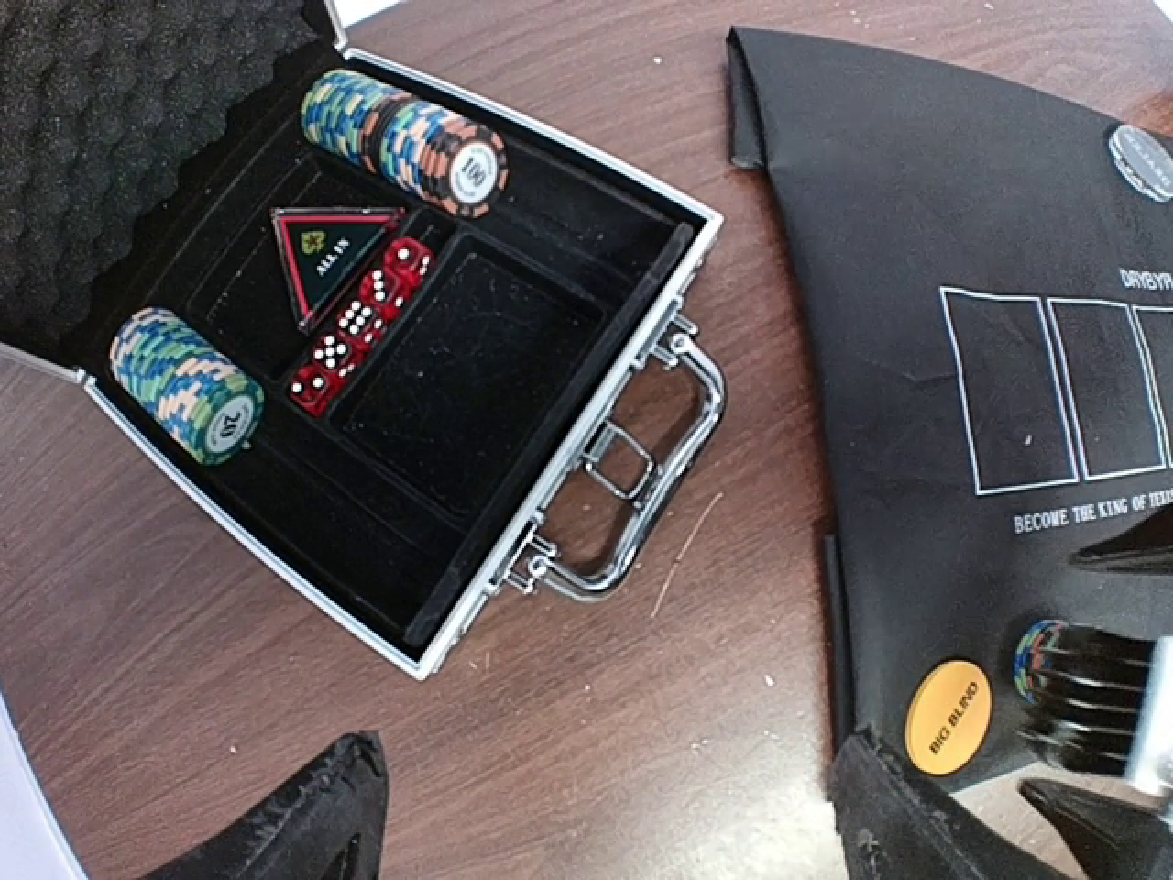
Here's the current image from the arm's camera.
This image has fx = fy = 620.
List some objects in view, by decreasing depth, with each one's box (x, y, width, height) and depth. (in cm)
1. black poker mat: [729, 28, 444, 760]; 25.2 cm
2. black triangular all-in marker: [271, 209, 132, 123]; 24.2 cm
3. red dice: [383, 238, 50, 54]; 23.4 cm
4. red dice: [361, 270, 53, 51]; 23.1 cm
5. red dice: [337, 297, 41, 62]; 22.6 cm
6. red dice: [312, 334, 45, 44]; 22.4 cm
7. red dice: [290, 363, 47, 55]; 22.2 cm
8. silver poker case: [2, 4, 724, 674]; 22.1 cm
9. yellow big blind button: [905, 660, 88, 116]; 20.9 cm

